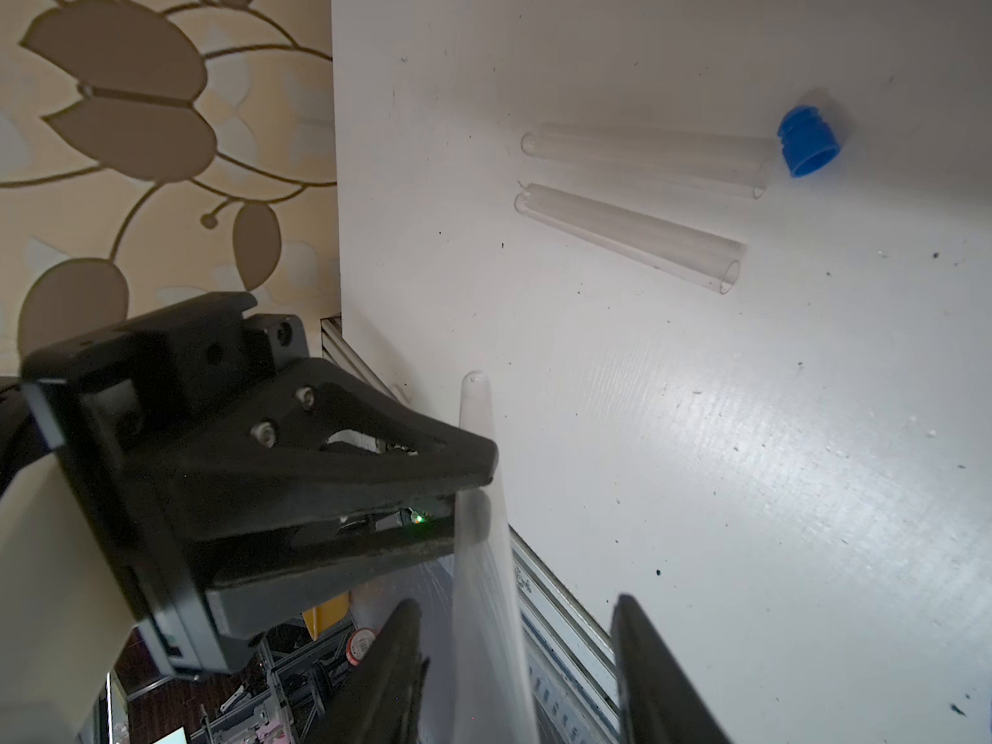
Q1. Given the gripper's current pointing direction, how far ahead of the fingertips is the tube located at (x=696, y=256)?
A) 3 inches
B) 6 inches
C) 10 inches
D) 17 inches
A1. B)

Q2. In the tool frame, what is the left/right and up/down move toward the tube located at (x=696, y=256)?
A) 3 inches to the right / 2 inches up
B) 3 inches to the left / 2 inches up
C) 3 inches to the right / 2 inches down
D) 3 inches to the left / 2 inches down
A2. A)

Q3. Please report the distance between the fingertips and the blue stopper located at (x=807, y=138).
A) 12 inches
B) 7 inches
A3. B)

